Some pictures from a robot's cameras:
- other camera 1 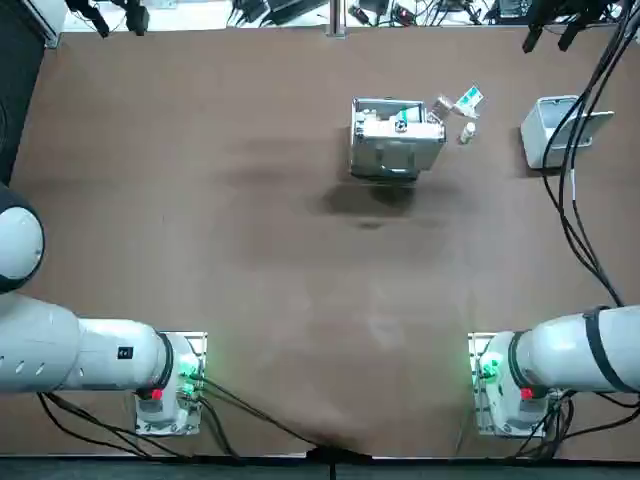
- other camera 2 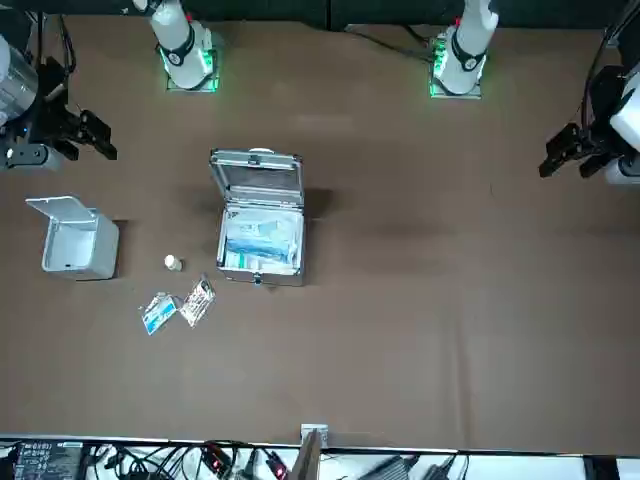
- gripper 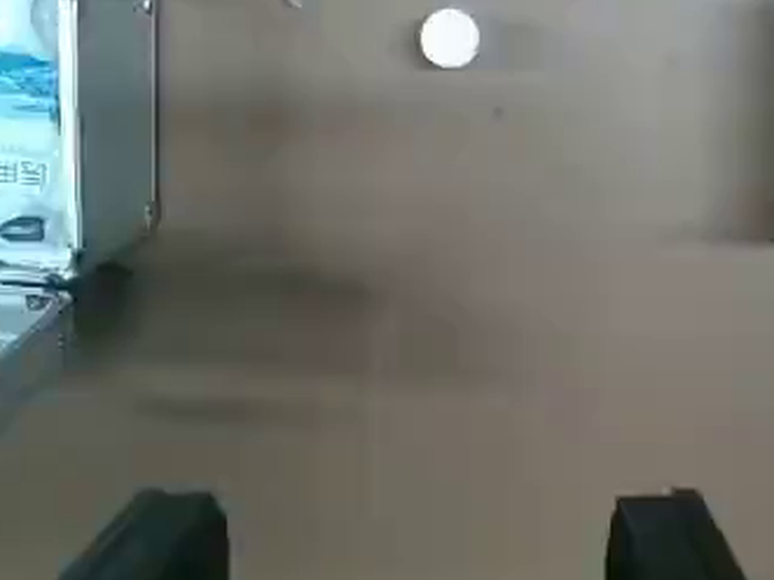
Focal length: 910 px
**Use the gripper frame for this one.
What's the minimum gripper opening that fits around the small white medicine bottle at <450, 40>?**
36 mm.

